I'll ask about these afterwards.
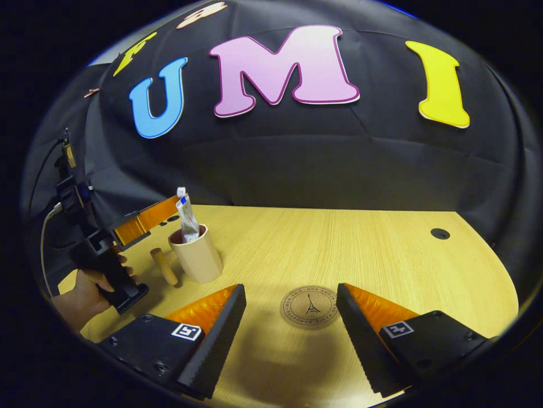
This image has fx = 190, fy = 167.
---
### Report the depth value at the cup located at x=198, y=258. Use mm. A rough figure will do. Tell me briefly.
277 mm from the camera.

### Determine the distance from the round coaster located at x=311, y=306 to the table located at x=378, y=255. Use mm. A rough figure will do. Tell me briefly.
They're about 178 mm apart.

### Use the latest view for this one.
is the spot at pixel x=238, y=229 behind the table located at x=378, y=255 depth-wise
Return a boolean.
True

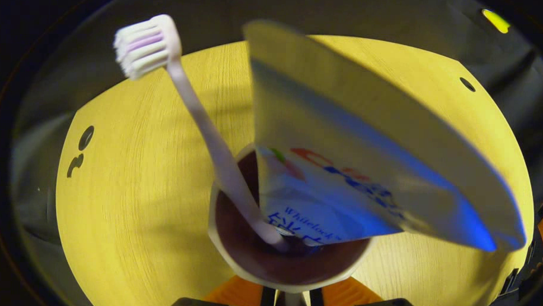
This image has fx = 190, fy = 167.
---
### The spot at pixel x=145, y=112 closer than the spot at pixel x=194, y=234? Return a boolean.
False

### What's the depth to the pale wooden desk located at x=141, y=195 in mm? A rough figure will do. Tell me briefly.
Estimated at 173 mm.

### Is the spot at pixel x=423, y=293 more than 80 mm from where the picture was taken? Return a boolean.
True

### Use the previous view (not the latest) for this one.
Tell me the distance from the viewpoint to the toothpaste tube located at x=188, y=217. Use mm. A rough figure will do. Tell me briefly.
It's roughly 266 mm from the lens.

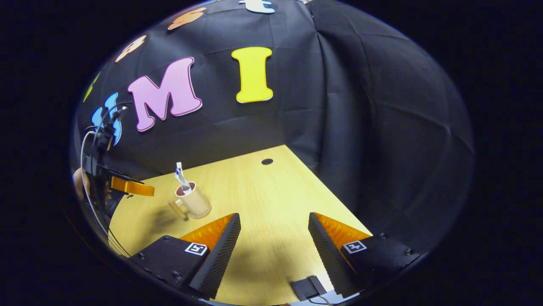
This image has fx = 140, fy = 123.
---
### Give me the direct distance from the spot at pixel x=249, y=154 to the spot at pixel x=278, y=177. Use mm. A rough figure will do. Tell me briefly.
That's roughly 280 mm.

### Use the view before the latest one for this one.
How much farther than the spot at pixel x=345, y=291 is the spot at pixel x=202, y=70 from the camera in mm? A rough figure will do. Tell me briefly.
184 mm more distance.

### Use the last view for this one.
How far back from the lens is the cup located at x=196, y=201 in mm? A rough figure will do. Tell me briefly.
I'd say 350 mm.

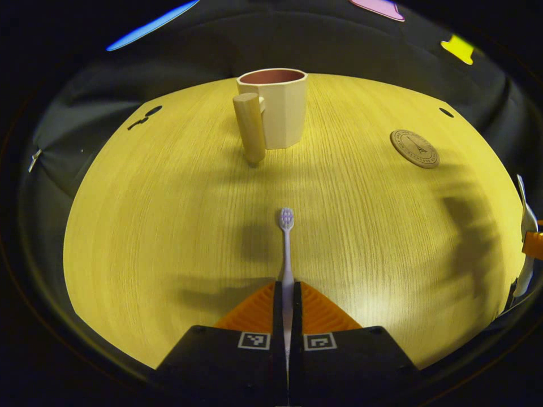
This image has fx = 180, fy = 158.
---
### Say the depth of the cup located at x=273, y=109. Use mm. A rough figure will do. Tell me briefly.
About 161 mm.

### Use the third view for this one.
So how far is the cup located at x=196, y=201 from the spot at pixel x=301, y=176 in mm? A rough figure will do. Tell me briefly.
Roughly 374 mm in a straight line.

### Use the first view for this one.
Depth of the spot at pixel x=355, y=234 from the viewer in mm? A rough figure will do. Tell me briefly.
It's roughly 386 mm from the lens.

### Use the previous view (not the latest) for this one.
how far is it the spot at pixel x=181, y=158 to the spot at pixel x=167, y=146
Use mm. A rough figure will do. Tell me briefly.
That's roughly 113 mm.

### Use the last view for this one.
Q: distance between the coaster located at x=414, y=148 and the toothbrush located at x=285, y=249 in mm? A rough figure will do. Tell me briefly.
Somewhere around 248 mm.

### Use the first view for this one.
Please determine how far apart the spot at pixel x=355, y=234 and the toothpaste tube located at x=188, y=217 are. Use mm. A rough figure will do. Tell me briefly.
The distance is about 352 mm.

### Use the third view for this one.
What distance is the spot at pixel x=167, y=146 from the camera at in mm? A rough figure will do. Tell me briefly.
Around 548 mm.

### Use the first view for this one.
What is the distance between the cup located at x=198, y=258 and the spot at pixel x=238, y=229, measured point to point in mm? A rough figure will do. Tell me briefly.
Around 227 mm, point to point.

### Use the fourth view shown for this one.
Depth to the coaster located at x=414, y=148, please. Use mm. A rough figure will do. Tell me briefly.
It's 197 mm away.

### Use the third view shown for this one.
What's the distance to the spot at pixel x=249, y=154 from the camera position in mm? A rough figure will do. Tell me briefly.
Its depth is about 728 mm.

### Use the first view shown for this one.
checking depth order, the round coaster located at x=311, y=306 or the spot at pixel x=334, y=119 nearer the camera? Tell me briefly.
The round coaster located at x=311, y=306 is in front.

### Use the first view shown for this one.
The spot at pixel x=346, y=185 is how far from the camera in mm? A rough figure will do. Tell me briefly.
That's 461 mm.

